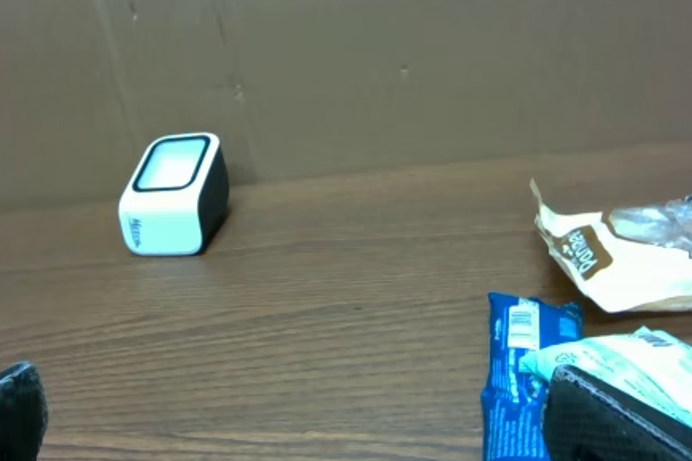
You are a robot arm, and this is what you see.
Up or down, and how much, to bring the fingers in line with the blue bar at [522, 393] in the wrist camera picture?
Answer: down by 13.3 cm
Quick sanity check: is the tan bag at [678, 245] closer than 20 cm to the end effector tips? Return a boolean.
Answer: false
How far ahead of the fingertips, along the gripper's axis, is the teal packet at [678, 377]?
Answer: 11.7 cm
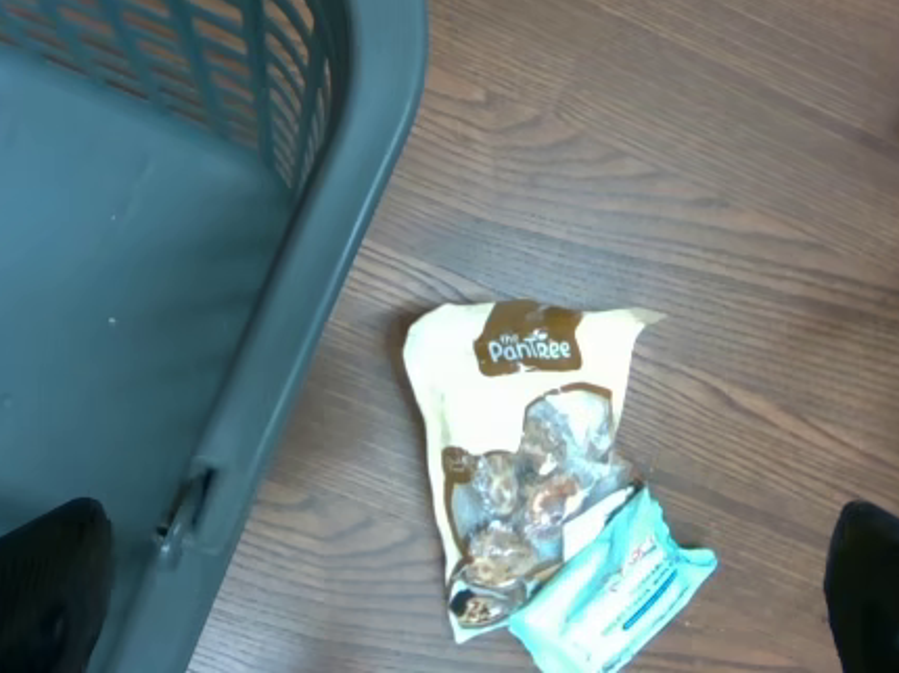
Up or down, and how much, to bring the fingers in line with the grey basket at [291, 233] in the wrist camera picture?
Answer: up by 1.8 cm
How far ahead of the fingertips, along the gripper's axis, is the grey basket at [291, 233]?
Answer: 7.4 cm
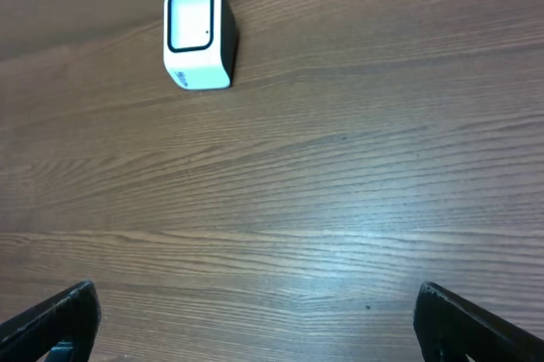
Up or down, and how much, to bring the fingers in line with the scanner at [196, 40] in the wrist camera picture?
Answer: up by 5.9 cm
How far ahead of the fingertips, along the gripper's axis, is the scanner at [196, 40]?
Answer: 40.3 cm
